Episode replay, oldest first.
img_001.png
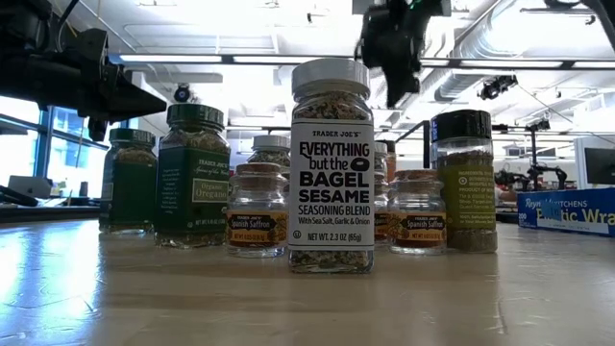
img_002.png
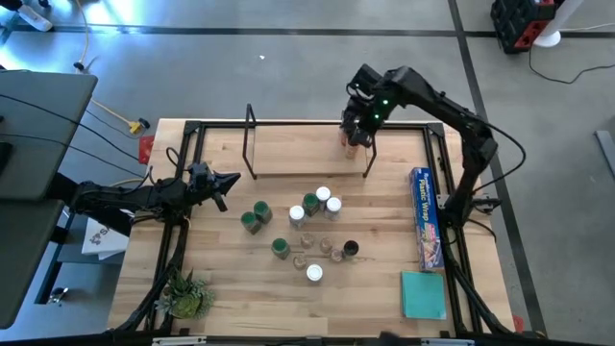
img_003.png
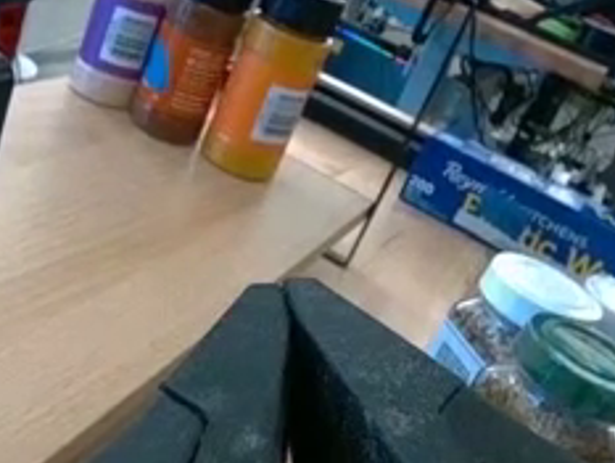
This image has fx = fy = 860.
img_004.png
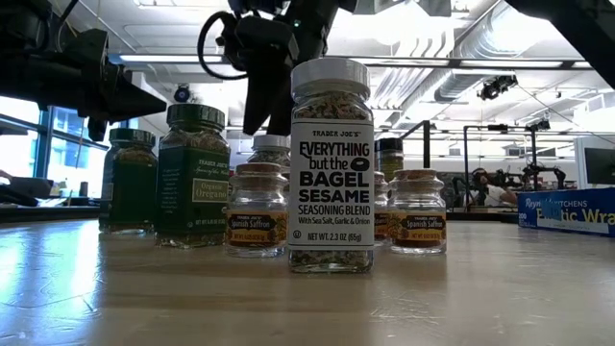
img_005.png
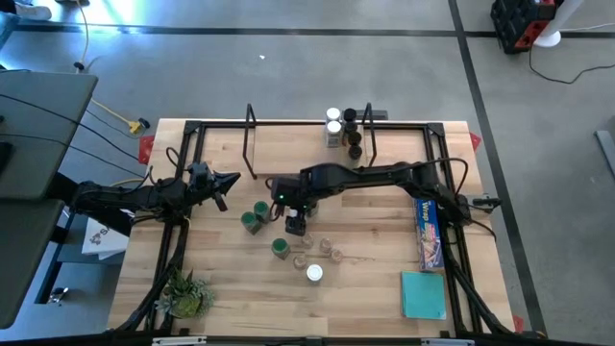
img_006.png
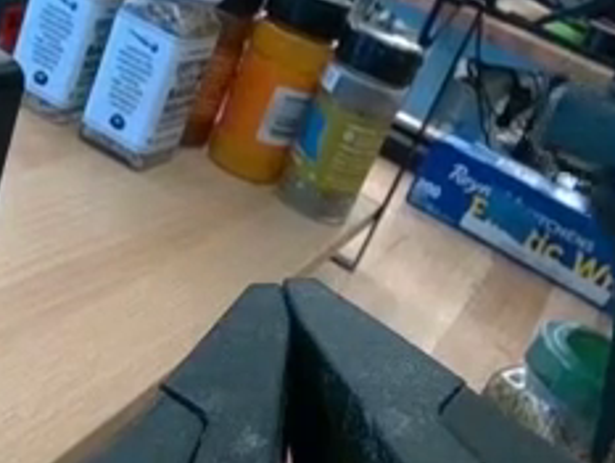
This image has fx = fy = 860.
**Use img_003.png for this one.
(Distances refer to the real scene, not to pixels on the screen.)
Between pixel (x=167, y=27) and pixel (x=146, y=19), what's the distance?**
15 mm

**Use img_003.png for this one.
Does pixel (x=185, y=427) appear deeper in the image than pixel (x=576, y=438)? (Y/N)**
N

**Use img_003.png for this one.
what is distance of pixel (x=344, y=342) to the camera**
85 mm

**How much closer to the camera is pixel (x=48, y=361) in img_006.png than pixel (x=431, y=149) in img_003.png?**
398 mm

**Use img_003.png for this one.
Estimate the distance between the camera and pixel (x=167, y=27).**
467 mm

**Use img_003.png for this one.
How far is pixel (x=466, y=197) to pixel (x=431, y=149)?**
45 mm

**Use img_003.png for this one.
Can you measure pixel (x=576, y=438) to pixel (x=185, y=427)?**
258 mm

